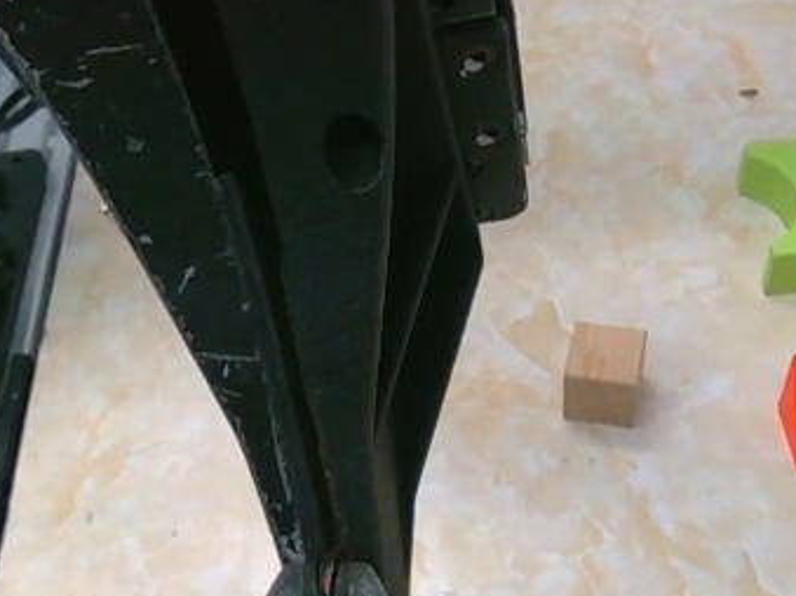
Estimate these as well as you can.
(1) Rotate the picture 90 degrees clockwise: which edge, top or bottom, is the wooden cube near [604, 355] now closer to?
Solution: Bottom.
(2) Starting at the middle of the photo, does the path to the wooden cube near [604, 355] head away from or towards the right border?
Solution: Towards.
